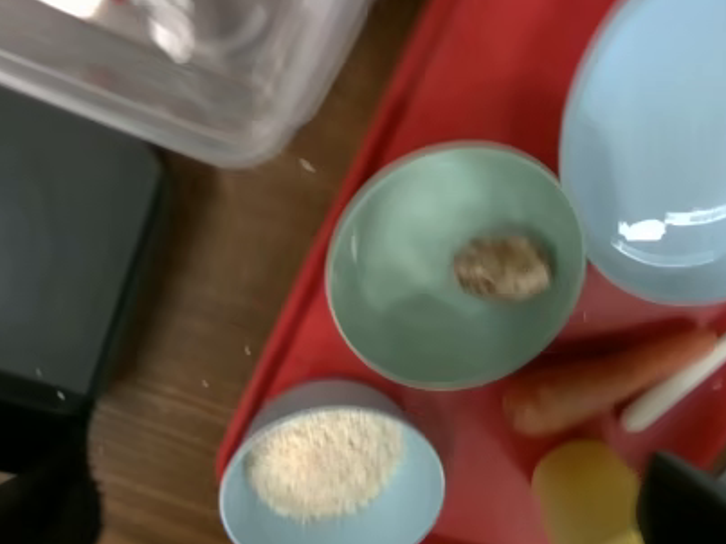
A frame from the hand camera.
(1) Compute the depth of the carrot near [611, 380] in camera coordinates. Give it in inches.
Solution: About 12.7 in.
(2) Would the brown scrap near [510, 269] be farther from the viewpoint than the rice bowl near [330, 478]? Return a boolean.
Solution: false
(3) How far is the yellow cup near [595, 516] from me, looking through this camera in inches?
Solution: It's 12.3 in away.
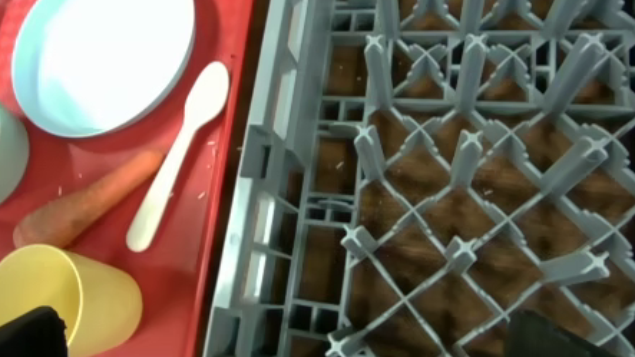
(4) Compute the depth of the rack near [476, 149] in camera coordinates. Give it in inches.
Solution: About 9.1 in.
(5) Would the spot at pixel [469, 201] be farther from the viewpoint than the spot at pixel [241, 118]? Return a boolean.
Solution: false
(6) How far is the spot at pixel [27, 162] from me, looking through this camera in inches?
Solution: It's 15.4 in away.
